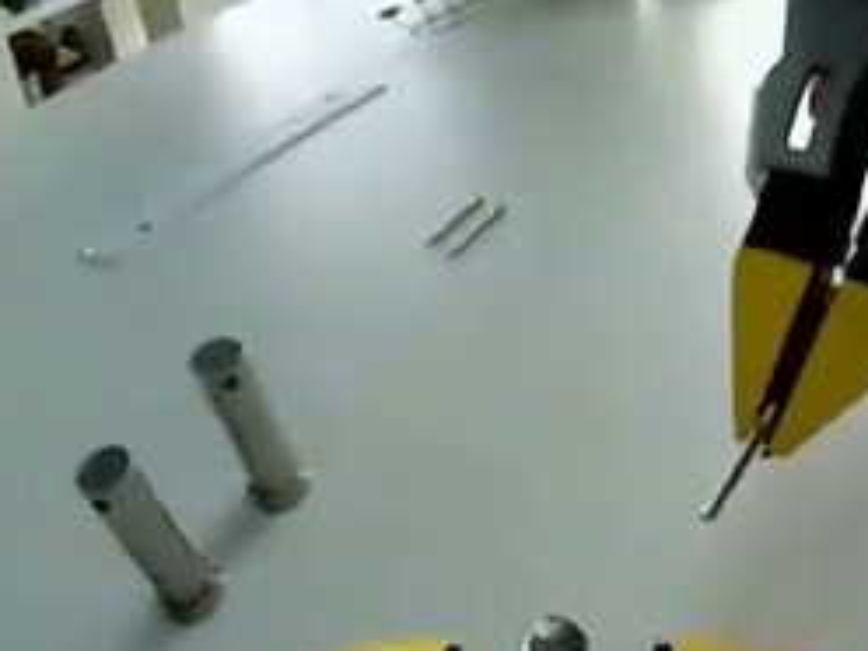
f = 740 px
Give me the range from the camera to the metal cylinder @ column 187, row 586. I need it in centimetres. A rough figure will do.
21 centimeters

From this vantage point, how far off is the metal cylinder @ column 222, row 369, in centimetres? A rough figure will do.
21 centimeters

